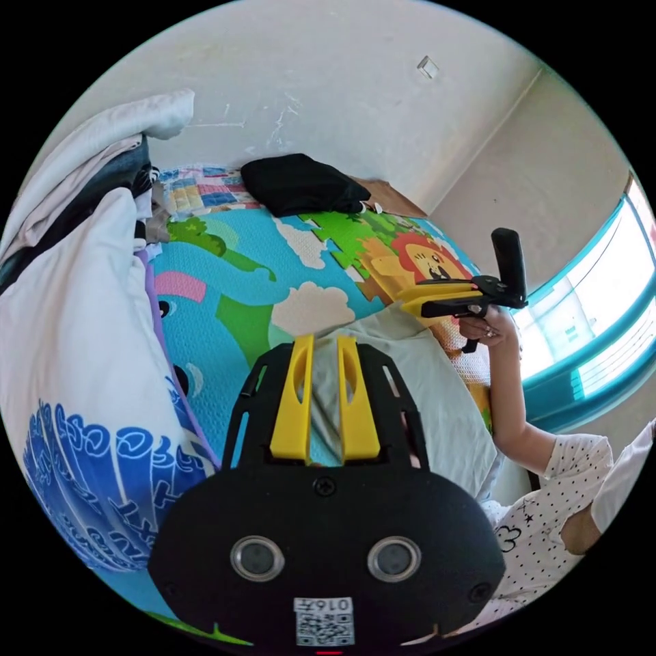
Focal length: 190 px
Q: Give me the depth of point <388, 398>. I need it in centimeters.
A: 8
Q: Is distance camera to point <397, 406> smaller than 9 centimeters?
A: Yes.
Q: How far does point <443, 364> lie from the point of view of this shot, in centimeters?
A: 33
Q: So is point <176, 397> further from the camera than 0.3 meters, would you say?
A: No.
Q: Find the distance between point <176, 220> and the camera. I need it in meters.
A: 0.31
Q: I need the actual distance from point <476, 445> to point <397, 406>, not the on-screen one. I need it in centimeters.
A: 38
